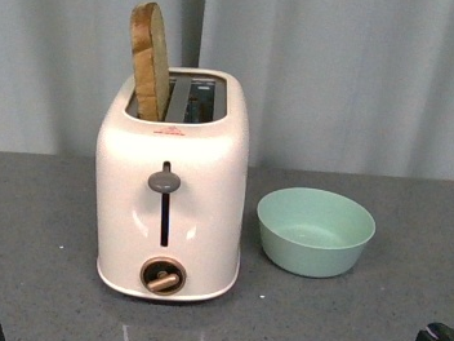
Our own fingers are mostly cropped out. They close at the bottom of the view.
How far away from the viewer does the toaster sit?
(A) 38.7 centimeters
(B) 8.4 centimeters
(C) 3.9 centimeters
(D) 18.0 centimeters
(A)
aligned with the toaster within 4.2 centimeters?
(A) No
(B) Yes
(A)
